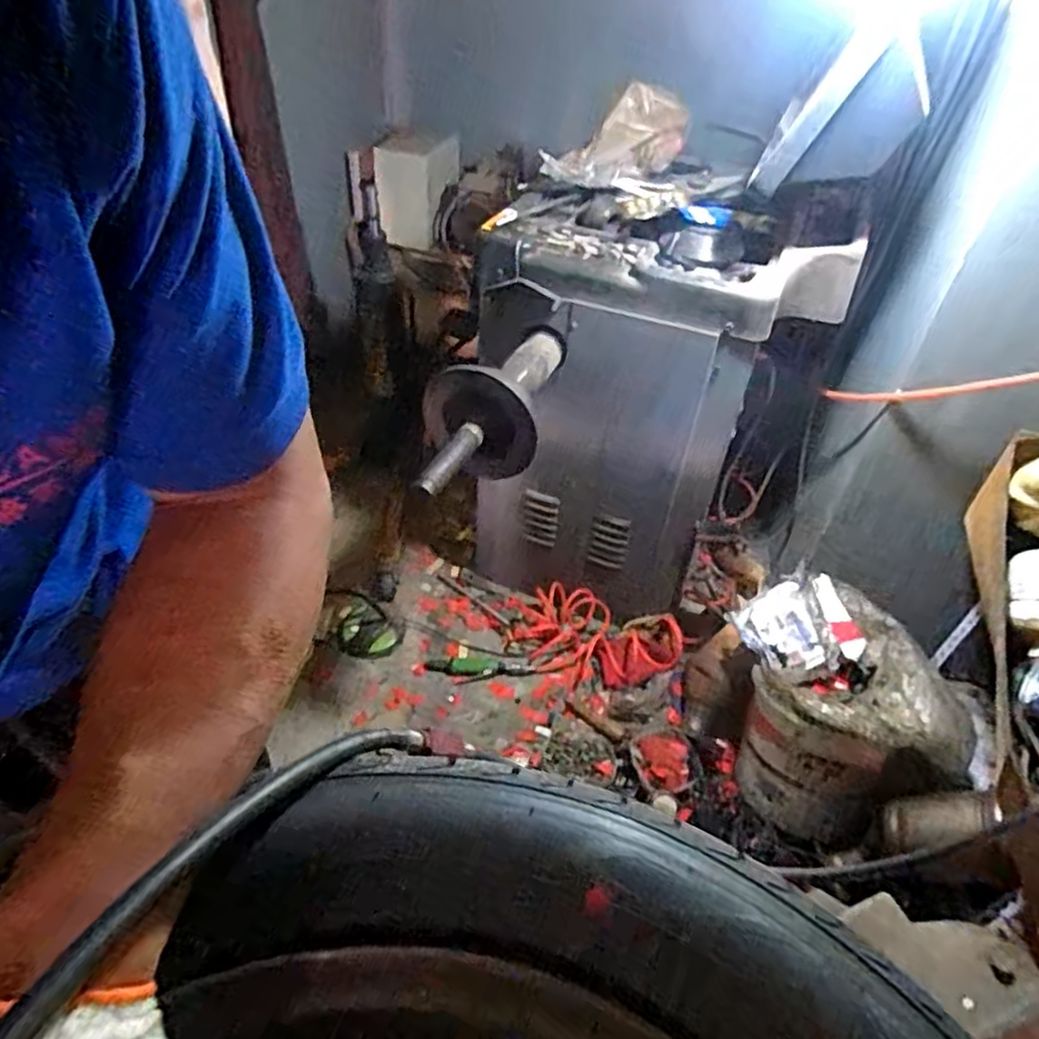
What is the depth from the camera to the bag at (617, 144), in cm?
126.1
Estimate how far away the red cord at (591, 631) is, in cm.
150.8
